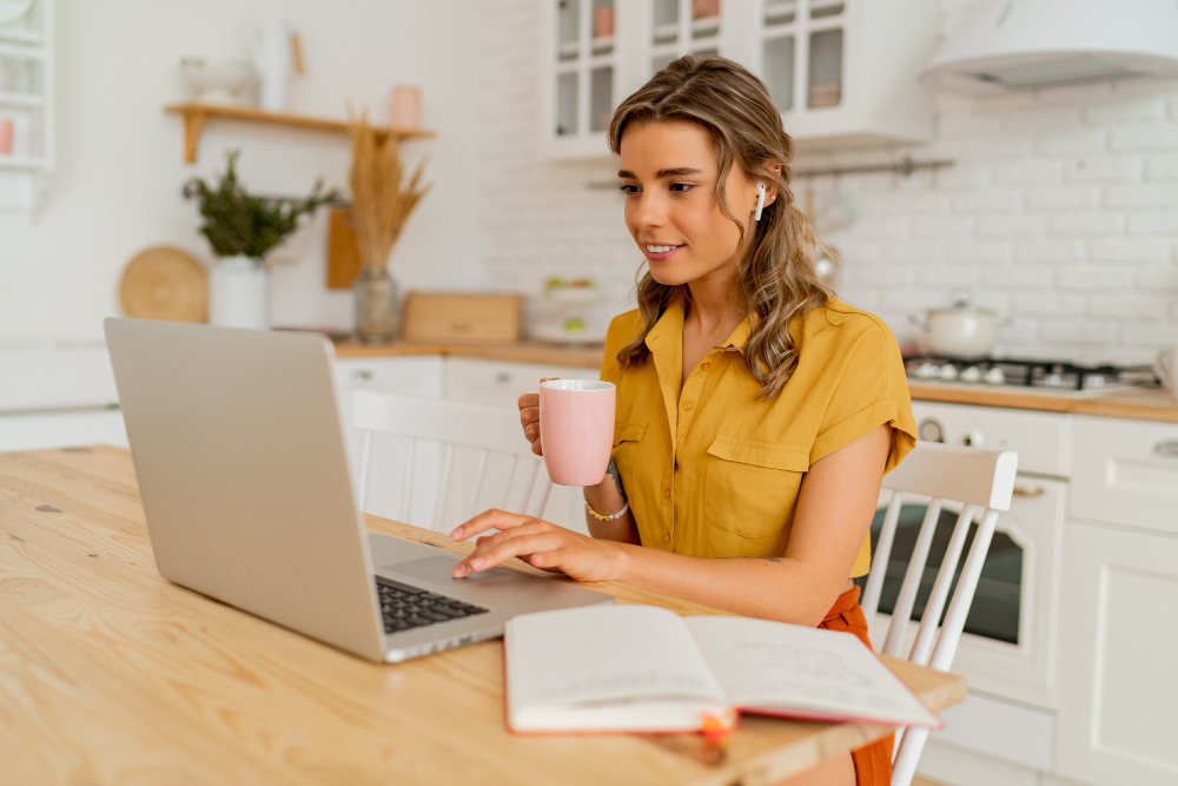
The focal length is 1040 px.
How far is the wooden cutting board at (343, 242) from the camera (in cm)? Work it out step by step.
Endpoints: (343, 206), (343, 289)
True size: about 31.4 cm
Size in the image = 289 - 206 = 83 px
Depth = focal length * true size / size in the image = 1040 * 31.4 / 83 = 393.4 cm
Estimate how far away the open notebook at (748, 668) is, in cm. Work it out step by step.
Endpoints: (506, 720), (937, 720)
True size: about 28.5 cm
Size in the image = 937 - 506 = 431 px
Depth = focal length * true size / size in the image = 1040 * 28.5 / 431 = 68.8 cm
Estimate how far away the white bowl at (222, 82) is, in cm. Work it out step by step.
Endpoints: (181, 76), (256, 79)
True size: about 24.7 cm
Size in the image = sqrt((256 - 181)^2 + (79 - 76)^2) = 75 px
Depth = focal length * true size / size in the image = 1040 * 24.7 / 75 = 342.5 cm
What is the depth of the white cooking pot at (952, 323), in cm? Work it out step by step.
Endpoints: (908, 317), (1010, 317)
True size: about 26.0 cm
Size in the image = 1010 - 908 = 102 px
Depth = focal length * true size / size in the image = 1040 * 26.0 / 102 = 265.1 cm
